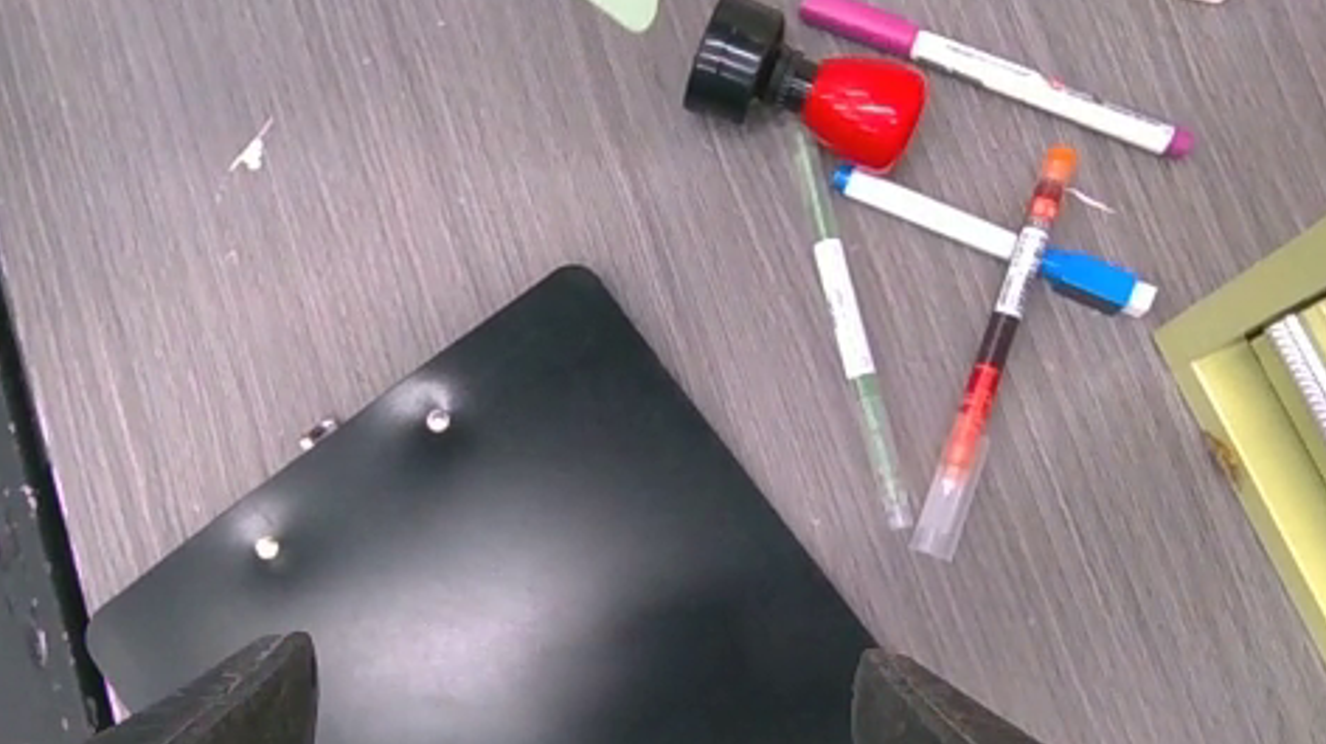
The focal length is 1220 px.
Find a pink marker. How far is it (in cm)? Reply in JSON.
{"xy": [835, 12], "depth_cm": 42.3}
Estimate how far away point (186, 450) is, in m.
0.429
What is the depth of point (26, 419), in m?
0.438
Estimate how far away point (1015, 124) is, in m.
0.424
